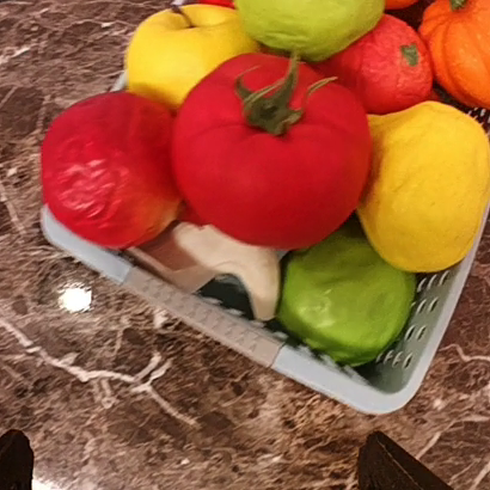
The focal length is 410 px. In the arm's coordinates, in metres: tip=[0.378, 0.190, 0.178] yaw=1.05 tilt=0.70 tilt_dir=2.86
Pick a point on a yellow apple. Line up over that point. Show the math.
Yellow apple: pixel (179, 44)
Where the gripper would land: (247, 391)
Offset right in the image ≈ -0.015 m
Offset up in the image ≈ 0.162 m
Image right, in the arm's axes = (cos(yaw), sin(yaw)) = (cos(1.05), sin(1.05)) = (0.498, 0.867)
Image up, in the arm's axes = (-sin(yaw), cos(yaw)) = (-0.867, 0.498)
Move = offset right · image right + offset up · image up = -0.015 · (0.498, 0.867) + 0.162 · (-0.867, 0.498) = (-0.148, 0.068) m
Target = tip + move = (0.378, 0.190) + (-0.148, 0.068) = (0.230, 0.258) m
Length of the move = √((-0.148)² + 0.068²) = 0.163 m
Lined up before moving (within 0.02 m)? 0.163 ≥ 0.02, so no
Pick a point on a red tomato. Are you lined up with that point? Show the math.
Red tomato: pixel (281, 190)
Where the gripper would land: (247, 391)
Offset right in the image ≈ 0.024 m
Offset up in the image ≈ 0.078 m
Image right, in the arm's axes = (cos(yaw), sin(yaw)) = (cos(1.05), sin(1.05)) = (0.498, 0.867)
Image up, in the arm's axes = (-sin(yaw), cos(yaw)) = (-0.867, 0.498)
Move = offset right · image right + offset up · image up = 0.024 · (0.498, 0.867) + 0.078 · (-0.867, 0.498) = (-0.056, 0.060) m
Target = tip + move = (0.378, 0.190) + (-0.056, 0.060) = (0.322, 0.250) m
Length of the move = √((-0.056)² + 0.060²) = 0.082 m
Lined up (within 0.02 m)? 0.082 ≥ 0.02, so no
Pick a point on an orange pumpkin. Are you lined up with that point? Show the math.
Orange pumpkin: pixel (485, 29)
Where the gripper would land: (247, 391)
Offset right in the image ≈ 0.134 m
Offset up in the image ≈ 0.164 m
Image right, in the arm's axes = (cos(yaw), sin(yaw)) = (cos(1.05), sin(1.05)) = (0.498, 0.867)
Image up, in the arm's axes = (-sin(yaw), cos(yaw)) = (-0.867, 0.498)
Move = offset right · image right + offset up · image up = 0.134 · (0.498, 0.867) + 0.164 · (-0.867, 0.498) = (-0.075, 0.198) m
Target = tip + move = (0.378, 0.190) + (-0.075, 0.198) = (0.303, 0.388) m
Length of the move = √((-0.075)² + 0.198²) = 0.212 m
Lined up (within 0.02 m)? 0.212 ≥ 0.02, so no
